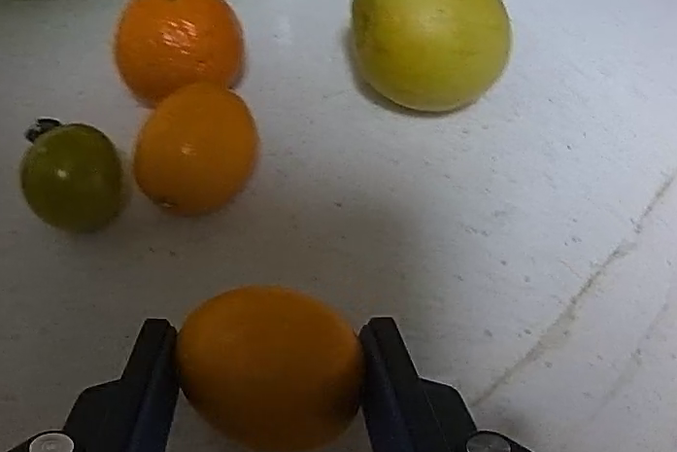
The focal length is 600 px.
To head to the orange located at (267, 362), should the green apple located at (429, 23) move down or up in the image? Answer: down
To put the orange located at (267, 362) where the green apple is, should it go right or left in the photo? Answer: right
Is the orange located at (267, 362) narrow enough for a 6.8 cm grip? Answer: Yes.
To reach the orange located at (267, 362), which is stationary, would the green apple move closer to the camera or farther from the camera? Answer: closer
